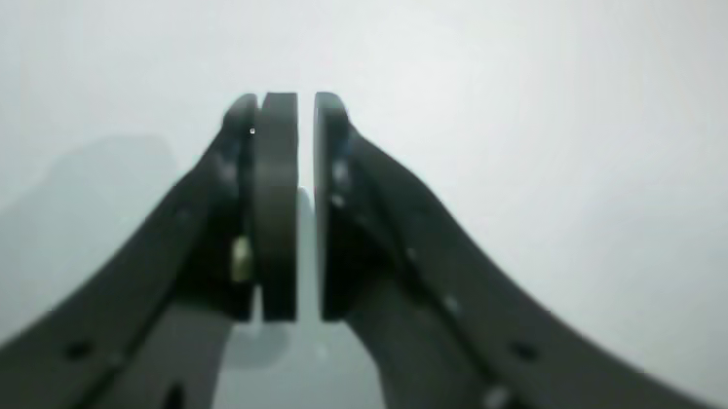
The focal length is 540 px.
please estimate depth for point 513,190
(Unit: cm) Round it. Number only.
19

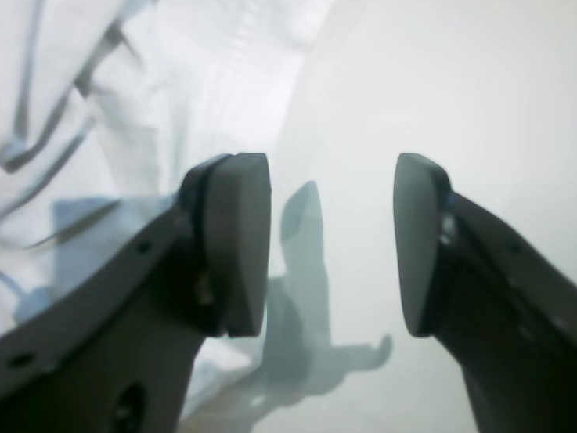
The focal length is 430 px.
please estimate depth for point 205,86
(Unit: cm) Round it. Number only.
16

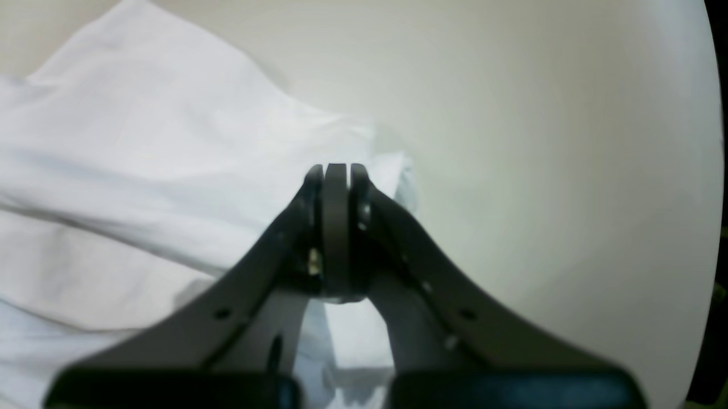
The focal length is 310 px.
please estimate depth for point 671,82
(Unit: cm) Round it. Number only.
28

